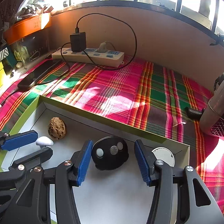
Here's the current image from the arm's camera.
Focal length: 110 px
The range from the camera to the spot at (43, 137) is 11.6 centimeters.
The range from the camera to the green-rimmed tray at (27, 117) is 13.1 centimeters.
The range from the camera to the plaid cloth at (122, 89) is 22.0 centimeters.
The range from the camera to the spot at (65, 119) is 16.1 centimeters.
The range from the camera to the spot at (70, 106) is 13.6 centimeters.
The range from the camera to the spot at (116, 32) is 30.3 centimeters.
